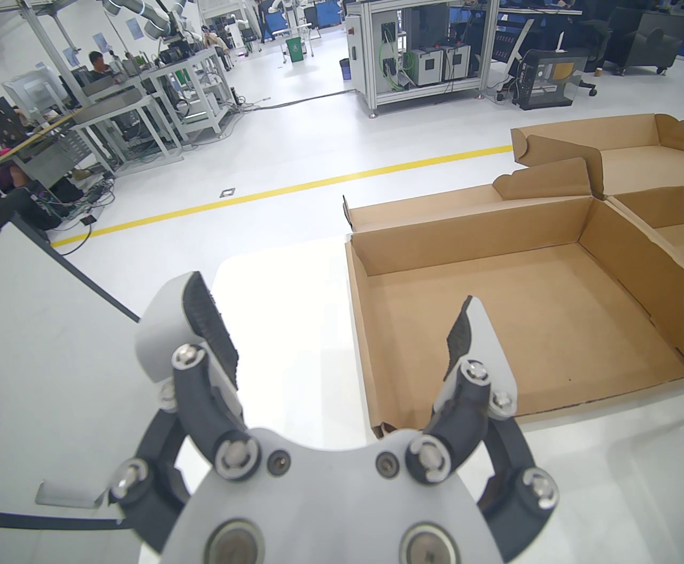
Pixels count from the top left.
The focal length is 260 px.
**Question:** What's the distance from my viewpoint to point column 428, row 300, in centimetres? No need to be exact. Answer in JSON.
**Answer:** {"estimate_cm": 32}

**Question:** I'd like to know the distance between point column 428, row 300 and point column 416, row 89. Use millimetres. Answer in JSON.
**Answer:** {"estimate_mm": 2989}

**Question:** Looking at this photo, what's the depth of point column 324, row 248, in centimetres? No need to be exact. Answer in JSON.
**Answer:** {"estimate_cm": 42}

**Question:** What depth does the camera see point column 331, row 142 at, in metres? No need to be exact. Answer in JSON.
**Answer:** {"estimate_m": 2.40}

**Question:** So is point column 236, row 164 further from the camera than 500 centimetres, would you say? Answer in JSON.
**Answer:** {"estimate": false}

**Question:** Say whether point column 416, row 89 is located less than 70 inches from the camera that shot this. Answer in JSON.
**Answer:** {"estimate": false}

